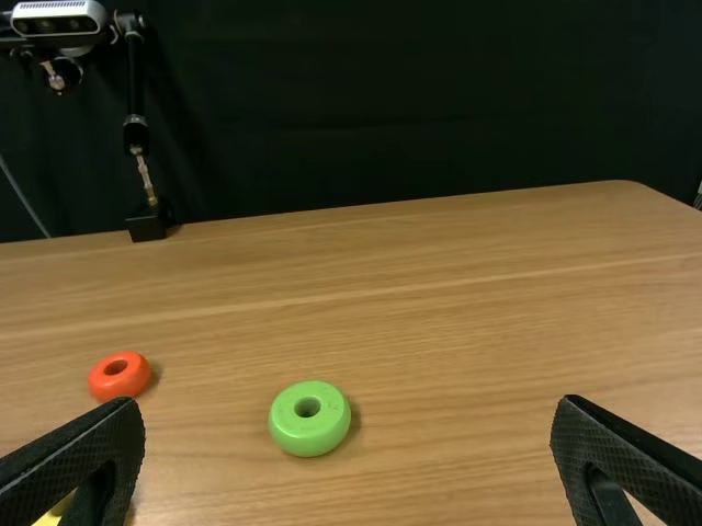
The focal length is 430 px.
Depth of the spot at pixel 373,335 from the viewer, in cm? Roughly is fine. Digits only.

36

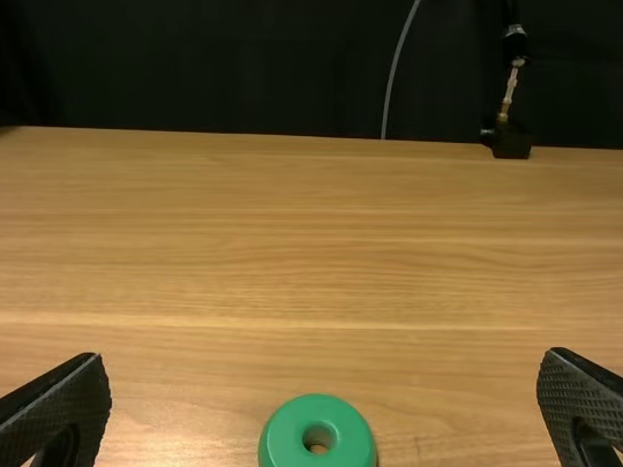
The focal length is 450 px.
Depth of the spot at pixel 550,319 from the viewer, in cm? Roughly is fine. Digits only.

33

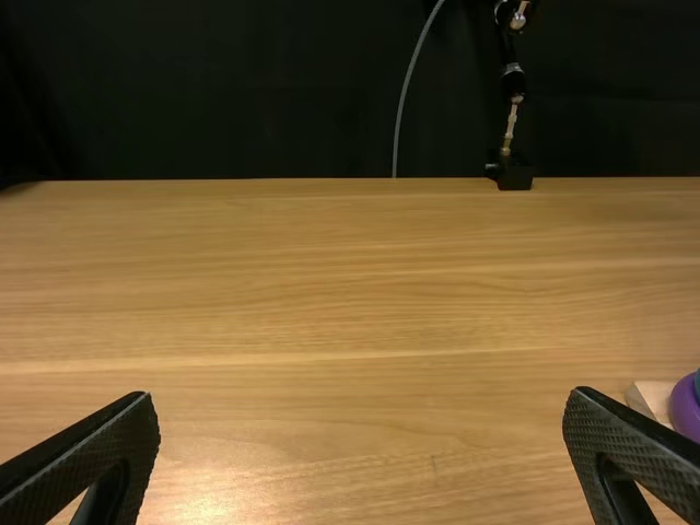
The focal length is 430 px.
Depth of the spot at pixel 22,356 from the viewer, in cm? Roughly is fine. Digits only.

30

